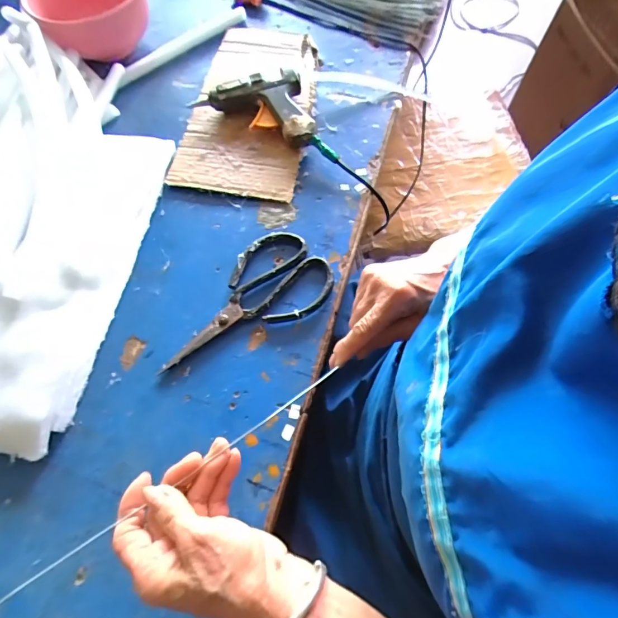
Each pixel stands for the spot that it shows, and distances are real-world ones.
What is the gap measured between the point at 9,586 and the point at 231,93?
0.52 meters

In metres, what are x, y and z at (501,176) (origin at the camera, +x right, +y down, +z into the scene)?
(0.330, -0.227, 0.702)

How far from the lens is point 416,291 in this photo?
0.31 metres

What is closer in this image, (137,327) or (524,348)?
(524,348)

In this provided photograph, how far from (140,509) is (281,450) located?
12.0 centimetres

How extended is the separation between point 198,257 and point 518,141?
0.63 metres

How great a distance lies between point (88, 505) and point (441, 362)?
309mm

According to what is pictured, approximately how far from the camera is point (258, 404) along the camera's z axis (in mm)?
368

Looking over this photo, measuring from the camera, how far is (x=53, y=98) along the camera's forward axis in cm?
46.0

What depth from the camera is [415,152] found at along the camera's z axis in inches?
29.42

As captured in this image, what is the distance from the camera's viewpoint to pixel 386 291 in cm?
30.9

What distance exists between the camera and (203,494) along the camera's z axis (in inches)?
11.17

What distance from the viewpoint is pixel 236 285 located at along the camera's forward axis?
1.355 feet

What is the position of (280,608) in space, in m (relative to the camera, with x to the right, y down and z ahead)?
(-0.016, 0.166, 0.227)

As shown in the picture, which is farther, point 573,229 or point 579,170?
point 579,170

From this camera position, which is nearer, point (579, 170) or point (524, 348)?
point (524, 348)

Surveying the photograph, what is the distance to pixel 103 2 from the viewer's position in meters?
0.59

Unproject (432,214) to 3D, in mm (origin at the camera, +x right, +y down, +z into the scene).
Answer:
(210, -161, 697)

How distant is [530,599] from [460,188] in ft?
2.15

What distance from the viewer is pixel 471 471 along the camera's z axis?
0.617ft

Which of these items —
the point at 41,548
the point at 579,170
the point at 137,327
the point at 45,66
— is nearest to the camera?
the point at 579,170

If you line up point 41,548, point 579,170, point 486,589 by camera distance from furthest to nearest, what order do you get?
1. point 41,548
2. point 579,170
3. point 486,589

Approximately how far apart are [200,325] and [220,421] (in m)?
0.10
